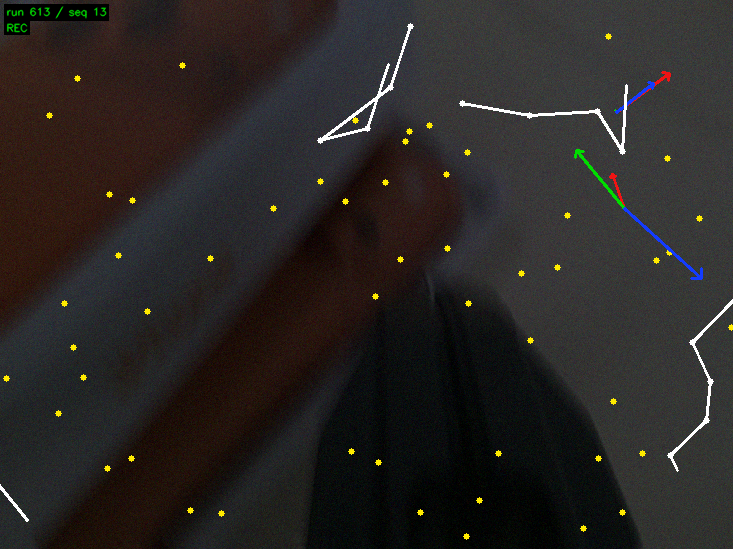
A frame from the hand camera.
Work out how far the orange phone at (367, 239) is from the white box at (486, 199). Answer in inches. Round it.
2 inches
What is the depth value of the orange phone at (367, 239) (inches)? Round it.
6 inches
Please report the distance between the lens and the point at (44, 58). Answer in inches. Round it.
5 inches
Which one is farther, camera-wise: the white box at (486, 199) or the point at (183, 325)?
the white box at (486, 199)
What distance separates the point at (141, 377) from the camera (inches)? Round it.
4 inches
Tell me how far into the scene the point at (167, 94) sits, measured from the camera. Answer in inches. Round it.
5 inches
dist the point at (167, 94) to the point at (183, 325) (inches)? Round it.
2 inches
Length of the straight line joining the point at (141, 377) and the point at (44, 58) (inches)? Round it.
3 inches
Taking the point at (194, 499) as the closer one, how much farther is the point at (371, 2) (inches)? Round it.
1 inch
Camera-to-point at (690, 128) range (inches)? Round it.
9 inches
